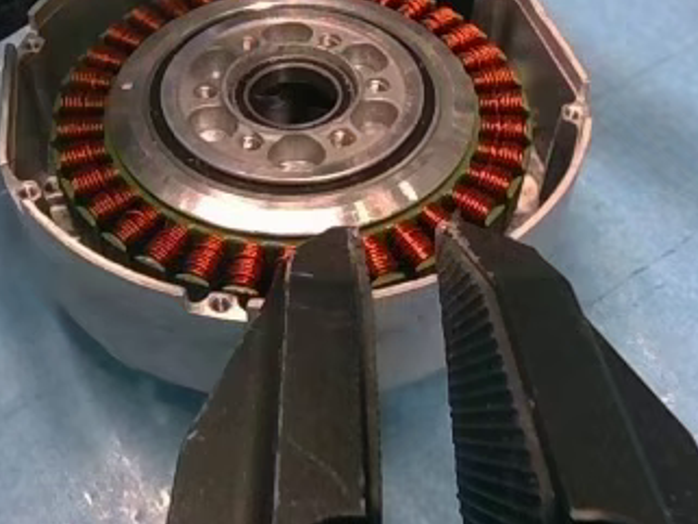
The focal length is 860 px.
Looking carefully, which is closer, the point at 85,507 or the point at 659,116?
the point at 85,507

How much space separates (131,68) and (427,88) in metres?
0.05

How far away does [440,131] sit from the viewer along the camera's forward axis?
13.8cm

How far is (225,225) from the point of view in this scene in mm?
124

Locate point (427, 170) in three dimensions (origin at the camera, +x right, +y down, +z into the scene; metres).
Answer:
(0.012, -0.014, 0.132)

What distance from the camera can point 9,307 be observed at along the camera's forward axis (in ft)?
0.48

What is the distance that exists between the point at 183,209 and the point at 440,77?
5.1 centimetres

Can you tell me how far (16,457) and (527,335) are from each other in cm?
8.8

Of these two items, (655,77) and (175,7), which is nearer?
(175,7)

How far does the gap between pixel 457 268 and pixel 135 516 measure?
65 millimetres

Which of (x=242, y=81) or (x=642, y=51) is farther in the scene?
(x=642, y=51)

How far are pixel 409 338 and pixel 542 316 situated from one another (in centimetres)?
3.6

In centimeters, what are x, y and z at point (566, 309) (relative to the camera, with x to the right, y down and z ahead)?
(2.0, 0.4, 8.1)

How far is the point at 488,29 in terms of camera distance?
0.530 ft

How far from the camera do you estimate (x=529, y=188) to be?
0.453ft

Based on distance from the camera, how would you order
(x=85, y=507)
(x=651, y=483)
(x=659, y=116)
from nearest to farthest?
(x=651, y=483) < (x=85, y=507) < (x=659, y=116)

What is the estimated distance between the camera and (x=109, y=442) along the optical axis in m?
0.13

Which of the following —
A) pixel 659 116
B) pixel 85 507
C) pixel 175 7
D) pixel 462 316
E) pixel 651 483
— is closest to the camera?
pixel 651 483

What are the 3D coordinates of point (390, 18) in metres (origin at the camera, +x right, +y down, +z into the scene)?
(0.008, -0.045, 0.155)

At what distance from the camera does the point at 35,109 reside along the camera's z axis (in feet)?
0.45

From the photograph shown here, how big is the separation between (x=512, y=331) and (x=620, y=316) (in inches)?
3.28

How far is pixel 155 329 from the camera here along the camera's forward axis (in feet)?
0.39

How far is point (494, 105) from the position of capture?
143mm
